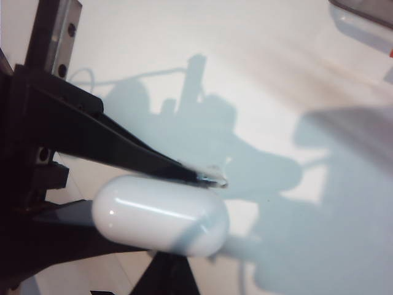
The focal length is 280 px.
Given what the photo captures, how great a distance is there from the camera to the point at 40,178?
0.127 m

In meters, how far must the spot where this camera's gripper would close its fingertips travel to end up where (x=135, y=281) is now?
0.182

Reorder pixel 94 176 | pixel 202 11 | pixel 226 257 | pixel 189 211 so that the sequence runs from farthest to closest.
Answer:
pixel 94 176 > pixel 202 11 > pixel 226 257 > pixel 189 211

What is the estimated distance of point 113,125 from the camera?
5.77 inches

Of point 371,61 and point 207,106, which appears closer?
point 371,61

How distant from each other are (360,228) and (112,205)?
153 mm

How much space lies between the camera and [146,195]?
0.085m

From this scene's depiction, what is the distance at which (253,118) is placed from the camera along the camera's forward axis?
0.218 metres

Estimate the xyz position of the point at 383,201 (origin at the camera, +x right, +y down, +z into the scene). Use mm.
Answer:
(108, 32, 165)

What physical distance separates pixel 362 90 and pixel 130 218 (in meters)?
0.170

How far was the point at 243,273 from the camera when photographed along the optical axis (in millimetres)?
200

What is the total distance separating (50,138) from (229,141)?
0.468ft

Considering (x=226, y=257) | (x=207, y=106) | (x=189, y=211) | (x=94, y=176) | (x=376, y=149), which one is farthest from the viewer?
(x=94, y=176)

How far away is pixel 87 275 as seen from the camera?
0.925 feet

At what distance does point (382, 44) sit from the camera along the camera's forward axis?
0.592 ft

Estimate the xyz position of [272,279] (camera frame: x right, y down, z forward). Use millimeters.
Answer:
(49, 89, 189)

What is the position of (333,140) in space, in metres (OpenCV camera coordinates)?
(0.088, -0.004, 0.185)

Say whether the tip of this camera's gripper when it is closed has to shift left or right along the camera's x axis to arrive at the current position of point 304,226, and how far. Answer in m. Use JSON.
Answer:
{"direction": "right", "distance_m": 0.078}

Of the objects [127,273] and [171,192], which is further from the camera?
[127,273]

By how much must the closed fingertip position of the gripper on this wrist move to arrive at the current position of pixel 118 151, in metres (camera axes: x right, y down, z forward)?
(-0.024, -0.035, 0.015)

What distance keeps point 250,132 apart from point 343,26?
0.319ft

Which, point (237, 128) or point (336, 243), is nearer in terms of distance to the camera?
point (336, 243)

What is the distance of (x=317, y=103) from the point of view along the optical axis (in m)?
0.195

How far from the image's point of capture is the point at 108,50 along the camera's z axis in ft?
1.084

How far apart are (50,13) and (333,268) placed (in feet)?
0.677

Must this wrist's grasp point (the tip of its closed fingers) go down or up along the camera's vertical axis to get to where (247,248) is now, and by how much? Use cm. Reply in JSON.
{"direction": "down", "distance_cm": 3.6}
